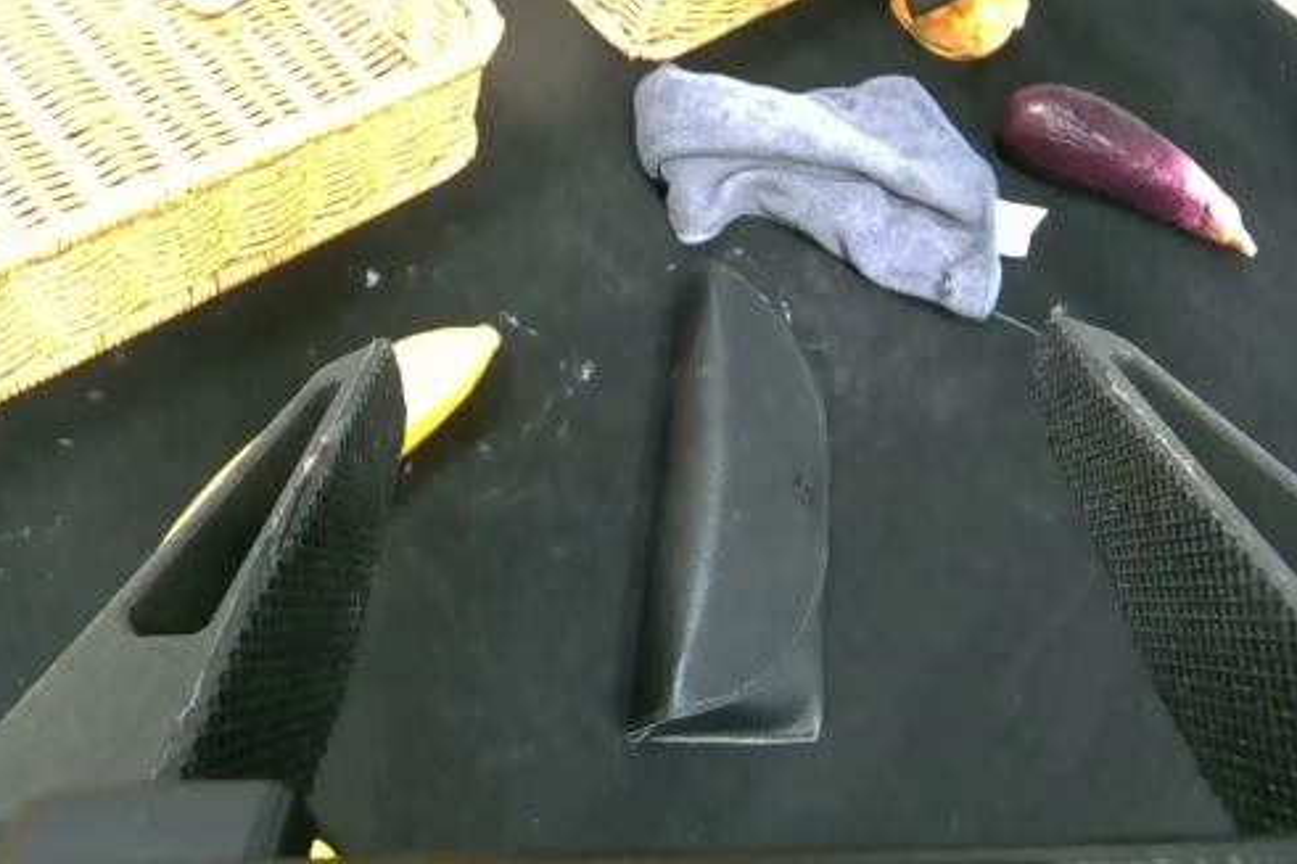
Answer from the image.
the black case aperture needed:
2.4 in
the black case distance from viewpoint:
11.5 in
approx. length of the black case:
6.6 in
